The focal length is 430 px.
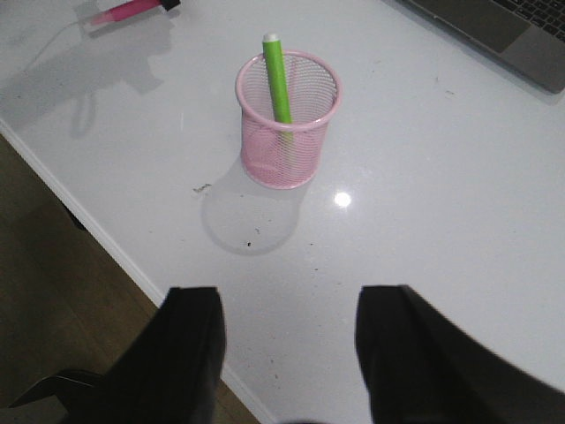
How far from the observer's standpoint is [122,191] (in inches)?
16.44

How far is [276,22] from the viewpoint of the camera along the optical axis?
55.8cm

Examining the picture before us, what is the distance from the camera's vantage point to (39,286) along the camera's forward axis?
1167mm

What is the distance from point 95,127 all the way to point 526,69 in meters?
0.507

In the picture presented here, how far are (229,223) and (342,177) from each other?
125mm

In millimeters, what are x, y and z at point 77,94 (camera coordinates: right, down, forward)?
(-218, -116, 473)

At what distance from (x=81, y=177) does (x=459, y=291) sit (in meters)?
0.369

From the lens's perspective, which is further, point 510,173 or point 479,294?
point 510,173

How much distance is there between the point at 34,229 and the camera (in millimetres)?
1248

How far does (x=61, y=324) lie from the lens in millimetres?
1123

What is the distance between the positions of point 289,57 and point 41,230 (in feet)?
3.664

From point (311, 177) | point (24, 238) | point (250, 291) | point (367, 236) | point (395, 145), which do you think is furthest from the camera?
point (24, 238)

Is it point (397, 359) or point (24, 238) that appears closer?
point (397, 359)

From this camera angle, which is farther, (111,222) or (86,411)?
(111,222)

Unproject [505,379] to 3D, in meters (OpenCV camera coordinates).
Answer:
(0.039, 0.031, 0.076)

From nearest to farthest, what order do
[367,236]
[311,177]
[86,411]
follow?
1. [86,411]
2. [367,236]
3. [311,177]

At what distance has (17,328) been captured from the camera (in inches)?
43.71

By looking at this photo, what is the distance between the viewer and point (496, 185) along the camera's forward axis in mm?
455

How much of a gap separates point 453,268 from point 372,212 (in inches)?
3.52

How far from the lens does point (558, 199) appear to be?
0.452m

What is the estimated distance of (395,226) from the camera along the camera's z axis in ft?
1.381

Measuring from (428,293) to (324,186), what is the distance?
13.9cm

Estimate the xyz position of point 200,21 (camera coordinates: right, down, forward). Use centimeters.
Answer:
(-9.9, -22.5, 54.7)
